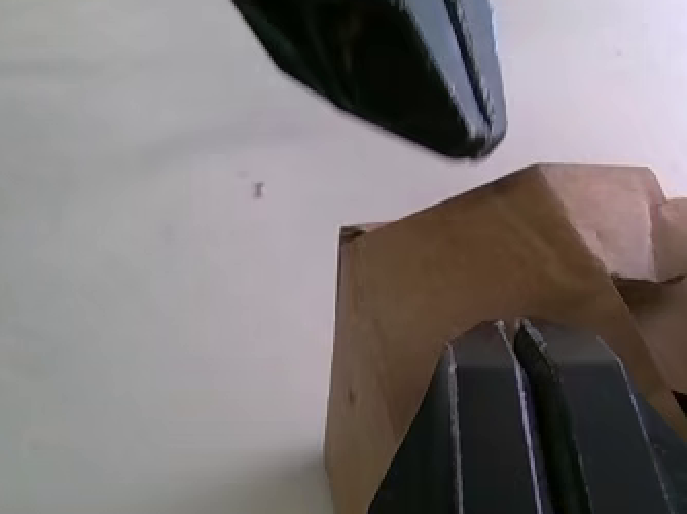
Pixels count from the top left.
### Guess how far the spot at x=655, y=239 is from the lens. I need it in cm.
Depth: 12.1 cm.

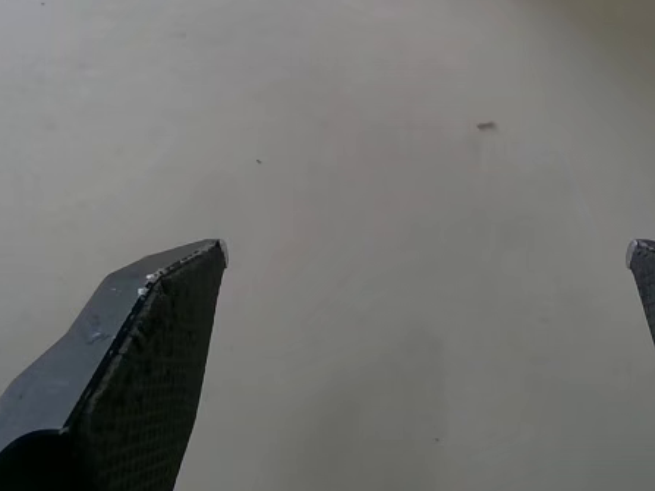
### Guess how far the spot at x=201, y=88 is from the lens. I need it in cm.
Depth: 13.6 cm.

